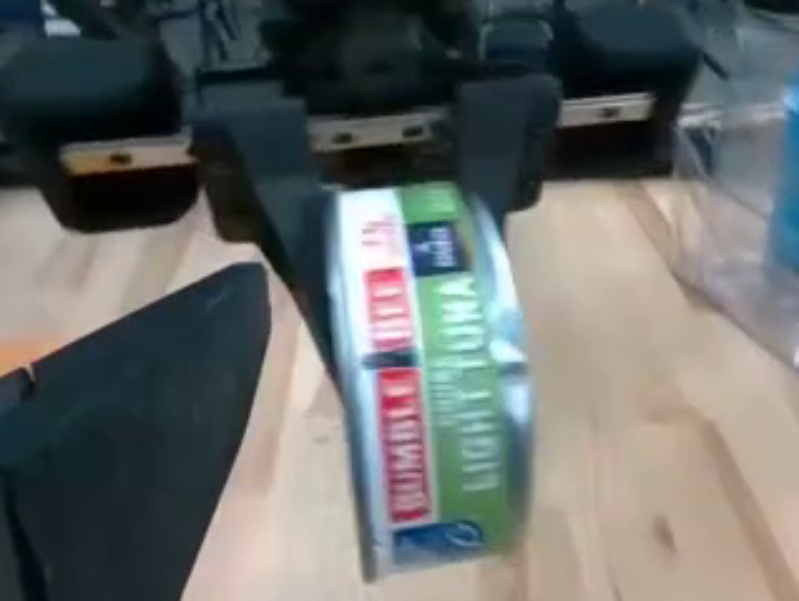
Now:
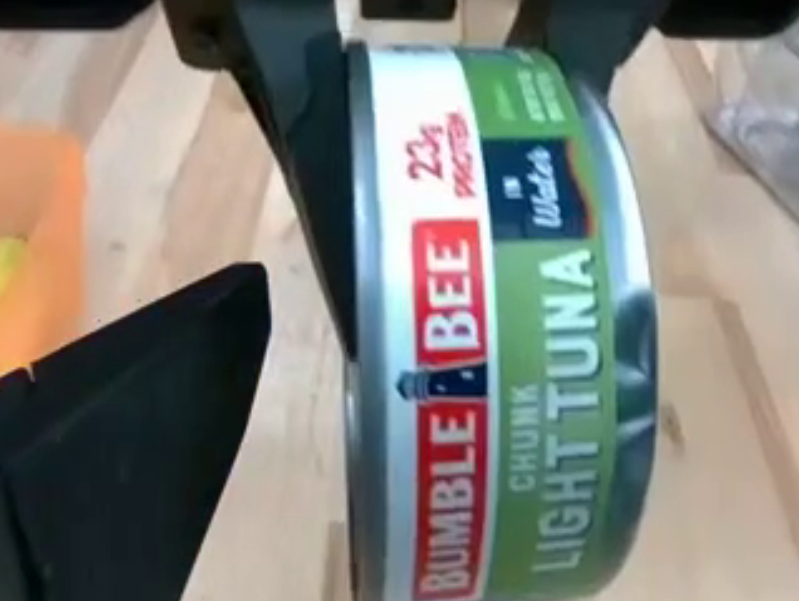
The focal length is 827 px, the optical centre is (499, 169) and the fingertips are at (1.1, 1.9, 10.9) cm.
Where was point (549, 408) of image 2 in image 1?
[456, 370]
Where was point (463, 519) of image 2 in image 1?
[413, 448]
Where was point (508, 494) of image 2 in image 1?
[439, 428]
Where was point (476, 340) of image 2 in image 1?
[407, 333]
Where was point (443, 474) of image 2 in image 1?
[396, 416]
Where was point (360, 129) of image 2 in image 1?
[334, 240]
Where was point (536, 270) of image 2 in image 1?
[439, 290]
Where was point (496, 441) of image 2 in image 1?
[426, 392]
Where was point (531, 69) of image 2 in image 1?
[438, 189]
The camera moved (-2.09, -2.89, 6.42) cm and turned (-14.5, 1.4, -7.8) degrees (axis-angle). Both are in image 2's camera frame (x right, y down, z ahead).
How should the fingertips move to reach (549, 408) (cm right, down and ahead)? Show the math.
Match in image 1: (456, 370)
Lens distortion: small
With the camera's turn undone = (456, 370) rotated by (14.5, -1.4, 7.8) degrees = (425, 149)
Shift in y = 149 − 408 = -259 px
Pixels from centre = 149 − 169 = -20 px
Depth = (focal length × move down − pixels from centre × move ahead) ÷ shift = (827 × (-2.89) − (-20) × 6.42) ÷ (-259) = (-2390.03 − (-128.4)) ÷ (-259) = -2261.63 ÷ (-259) = 8.7 cm
Right of the camera = (x − centre x) × depth ÷ focal length = (549 − 499) × 8.7 ÷ 827 = 0.5 cm
Down from the camera = (y − centre y) × depth ÷ focal length = (408 − 169) × 8.7 ÷ 827 = 2.5 cm
From the fingertips = (right, down, depth) − fingertips = (0.5, 2.5, 8.7) − (1.1, 1.9, 10.9) = (-0.6, 0.6, -2.2) cm
Between the fingers? yes
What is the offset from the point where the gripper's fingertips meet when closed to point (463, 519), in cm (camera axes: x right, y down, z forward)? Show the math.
Match in image 1: (413, 448)
Lens distortion: small
With the camera's turn undone = (413, 448) rotated by (14.5, -1.4, 7.8) degrees = (376, 215)
Shift in y = 215 − 519 = -304 px
Pixels from centre = 215 − 169 = 46 px
Depth = (focal length × move down − pixels from centre × move ahead) ÷ shift = (827 × (-2.89) − 46 × 6.42) ÷ (-304) = (-2390.03 − 295.32) ÷ (-304) = -2685.35 ÷ (-304) = 8.8 cm
Right of the camera = (x − centre x) × depth ÷ focal length = (463 − 499) × 8.8 ÷ 827 = -0.4 cm
Down from the camera = (y − centre y) × depth ÷ focal length = (519 − 169) × 8.8 ÷ 827 = 3.7 cm
From the fingertips = (right, down, depth) − fingertips = (-0.4, 3.7, 8.8) − (1.1, 1.9, 10.9) = (-1.5, 1.8, -2.1) cm
Between the fingers? maybe
